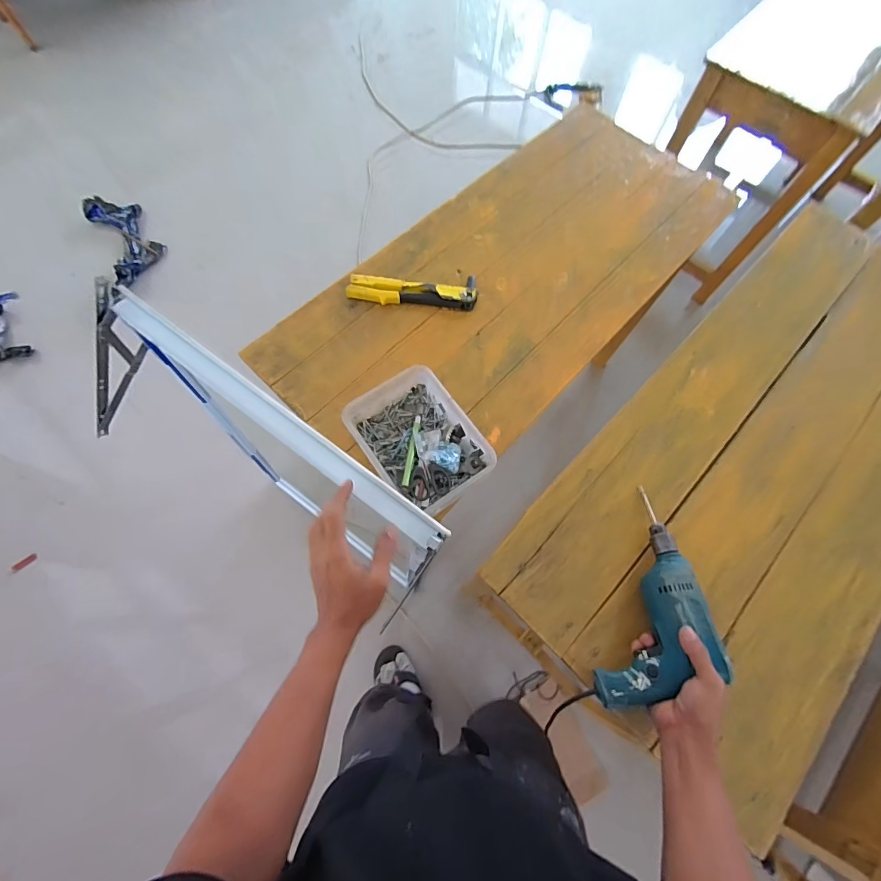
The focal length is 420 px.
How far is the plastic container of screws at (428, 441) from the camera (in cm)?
69.1
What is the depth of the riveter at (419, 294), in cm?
81.5
